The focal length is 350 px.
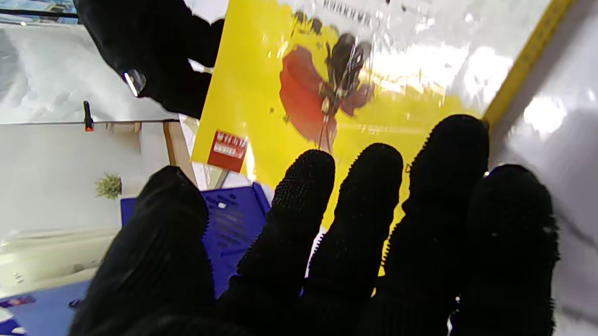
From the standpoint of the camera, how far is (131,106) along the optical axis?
80.85 inches

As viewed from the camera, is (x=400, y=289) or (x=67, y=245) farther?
(x=67, y=245)

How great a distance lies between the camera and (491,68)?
4.48 inches

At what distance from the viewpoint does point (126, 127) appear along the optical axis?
1.14 m

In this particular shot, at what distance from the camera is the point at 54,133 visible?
105.0 cm

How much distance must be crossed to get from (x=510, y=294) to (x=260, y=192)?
0.920 ft

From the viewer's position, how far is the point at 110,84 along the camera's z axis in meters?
2.20

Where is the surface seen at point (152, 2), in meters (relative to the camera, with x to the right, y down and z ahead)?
(-0.103, -0.117, 0.252)

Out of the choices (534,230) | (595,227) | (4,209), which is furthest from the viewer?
(4,209)

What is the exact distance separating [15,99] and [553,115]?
8.632 ft

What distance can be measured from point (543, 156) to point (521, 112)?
1.5 cm

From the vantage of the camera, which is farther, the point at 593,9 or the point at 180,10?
the point at 180,10

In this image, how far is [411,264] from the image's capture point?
84 millimetres

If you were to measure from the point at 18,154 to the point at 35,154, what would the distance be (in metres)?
0.04

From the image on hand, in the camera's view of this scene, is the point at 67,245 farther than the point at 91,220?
No

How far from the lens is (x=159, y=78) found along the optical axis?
259 millimetres

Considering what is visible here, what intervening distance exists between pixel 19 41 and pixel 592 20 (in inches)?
130.18

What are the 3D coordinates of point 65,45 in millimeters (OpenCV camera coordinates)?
(-1647, -867, 2513)

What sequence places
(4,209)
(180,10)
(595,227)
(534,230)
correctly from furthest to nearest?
(4,209) > (180,10) > (595,227) > (534,230)

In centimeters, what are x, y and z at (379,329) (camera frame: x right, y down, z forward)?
(1.9, 3.7, 7.9)

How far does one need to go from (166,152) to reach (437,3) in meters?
1.05

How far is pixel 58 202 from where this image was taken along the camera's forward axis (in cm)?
86.1

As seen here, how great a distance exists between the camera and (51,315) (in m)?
0.29
